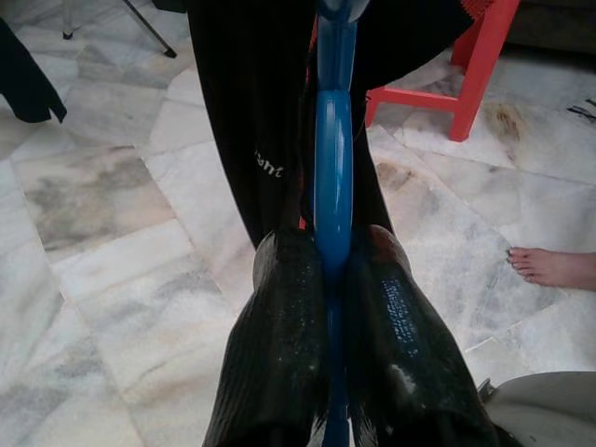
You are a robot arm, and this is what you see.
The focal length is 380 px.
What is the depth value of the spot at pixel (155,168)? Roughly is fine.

1.02 m

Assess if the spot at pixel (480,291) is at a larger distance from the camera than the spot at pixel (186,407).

Yep

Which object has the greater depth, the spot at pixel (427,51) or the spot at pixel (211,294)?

The spot at pixel (211,294)

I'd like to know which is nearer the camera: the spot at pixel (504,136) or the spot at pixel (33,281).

The spot at pixel (33,281)

